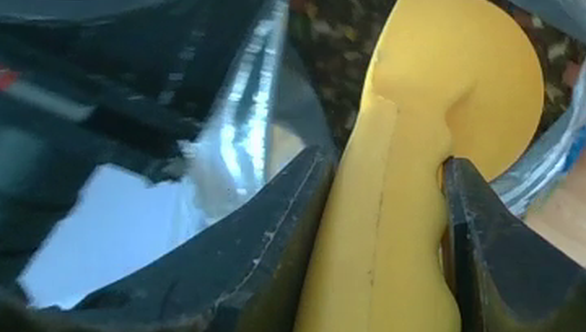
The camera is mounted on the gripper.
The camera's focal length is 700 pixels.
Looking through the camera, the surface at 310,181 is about 12.4 cm away.
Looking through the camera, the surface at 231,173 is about 34.1 cm away.
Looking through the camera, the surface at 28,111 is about 27.4 cm away.
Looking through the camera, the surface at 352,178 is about 12.7 cm away.
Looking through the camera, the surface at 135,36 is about 28.6 cm away.
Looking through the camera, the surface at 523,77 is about 18.2 cm away.
